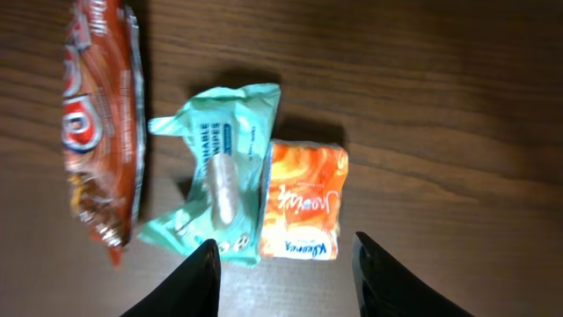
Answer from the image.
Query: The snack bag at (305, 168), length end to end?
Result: 0.07 m.
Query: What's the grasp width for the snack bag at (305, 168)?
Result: 0.05 m.
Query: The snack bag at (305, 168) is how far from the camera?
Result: 0.17 m.
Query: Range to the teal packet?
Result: 0.16 m.
